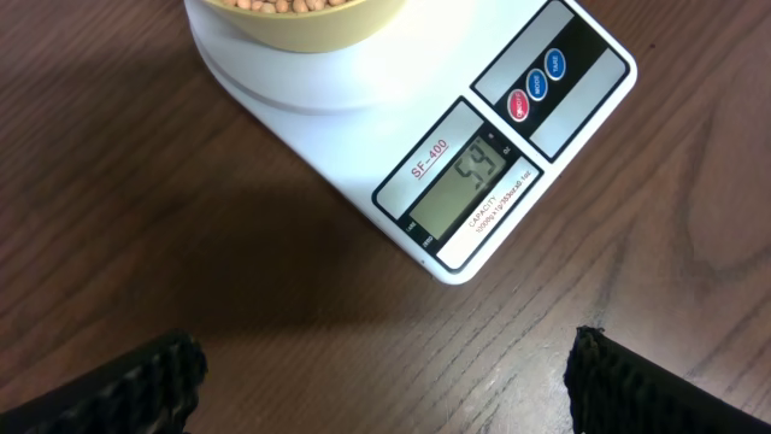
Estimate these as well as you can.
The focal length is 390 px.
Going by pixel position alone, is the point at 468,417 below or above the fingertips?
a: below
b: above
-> a
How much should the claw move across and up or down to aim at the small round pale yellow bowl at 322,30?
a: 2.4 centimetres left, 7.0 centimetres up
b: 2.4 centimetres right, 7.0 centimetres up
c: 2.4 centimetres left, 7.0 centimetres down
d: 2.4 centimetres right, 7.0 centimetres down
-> a
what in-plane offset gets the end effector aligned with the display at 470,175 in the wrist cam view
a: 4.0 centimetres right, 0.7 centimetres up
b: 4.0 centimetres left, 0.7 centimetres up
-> a
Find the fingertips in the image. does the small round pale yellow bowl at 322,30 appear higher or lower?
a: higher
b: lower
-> a
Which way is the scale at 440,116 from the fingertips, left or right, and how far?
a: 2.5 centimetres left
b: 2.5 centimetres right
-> b
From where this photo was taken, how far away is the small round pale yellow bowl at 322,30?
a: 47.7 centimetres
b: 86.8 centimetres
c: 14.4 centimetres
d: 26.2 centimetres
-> c
